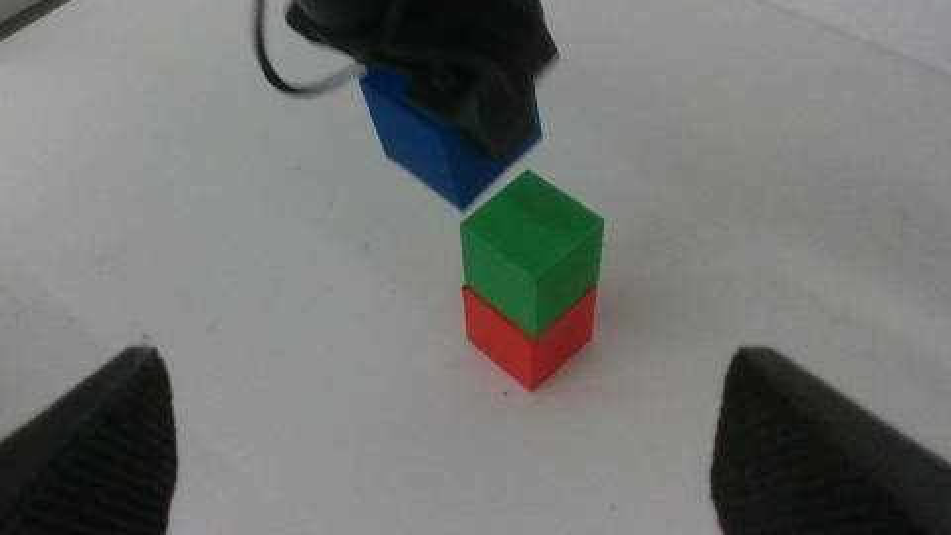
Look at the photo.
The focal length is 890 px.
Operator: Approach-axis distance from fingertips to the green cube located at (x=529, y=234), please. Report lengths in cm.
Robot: Approx. 29.1 cm.
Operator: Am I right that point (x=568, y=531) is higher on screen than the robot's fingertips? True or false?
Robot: False.
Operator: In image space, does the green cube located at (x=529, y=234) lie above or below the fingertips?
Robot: Above.
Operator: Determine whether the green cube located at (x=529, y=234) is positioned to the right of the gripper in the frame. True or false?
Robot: true
